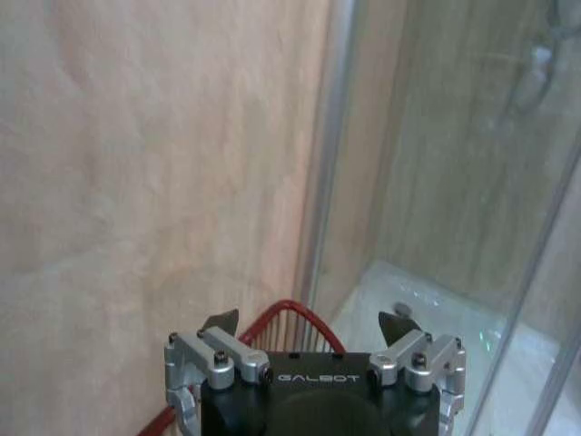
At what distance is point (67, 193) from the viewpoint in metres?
0.26

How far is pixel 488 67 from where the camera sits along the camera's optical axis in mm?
443

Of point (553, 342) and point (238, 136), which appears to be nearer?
point (238, 136)

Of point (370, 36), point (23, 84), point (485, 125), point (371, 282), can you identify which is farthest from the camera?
point (371, 282)

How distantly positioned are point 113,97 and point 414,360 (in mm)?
285

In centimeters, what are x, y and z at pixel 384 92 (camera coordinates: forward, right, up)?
(51.6, 15.9, 16.7)

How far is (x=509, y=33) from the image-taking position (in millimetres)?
426

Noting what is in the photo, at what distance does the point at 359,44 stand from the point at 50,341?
524 mm

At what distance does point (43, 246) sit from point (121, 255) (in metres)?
0.07

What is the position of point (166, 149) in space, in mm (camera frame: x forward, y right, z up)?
(324, -138, 58)

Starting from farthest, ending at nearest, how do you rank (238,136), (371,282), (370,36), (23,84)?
1. (371,282)
2. (370,36)
3. (238,136)
4. (23,84)

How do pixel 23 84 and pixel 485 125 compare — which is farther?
pixel 485 125

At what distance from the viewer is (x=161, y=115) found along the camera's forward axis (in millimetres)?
308

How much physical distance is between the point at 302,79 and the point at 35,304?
41.7 centimetres

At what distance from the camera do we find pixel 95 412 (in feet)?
1.10

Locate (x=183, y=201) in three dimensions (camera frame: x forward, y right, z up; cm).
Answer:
(36.4, -13.4, 1.8)

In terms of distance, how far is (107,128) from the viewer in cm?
26.8

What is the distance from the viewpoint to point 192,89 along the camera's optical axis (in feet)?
1.09

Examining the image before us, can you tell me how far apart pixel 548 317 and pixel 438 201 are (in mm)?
223

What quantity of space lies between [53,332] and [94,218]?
0.09m

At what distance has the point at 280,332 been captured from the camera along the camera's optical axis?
0.64 metres

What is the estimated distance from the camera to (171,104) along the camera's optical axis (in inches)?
12.40

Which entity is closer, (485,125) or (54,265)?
(54,265)
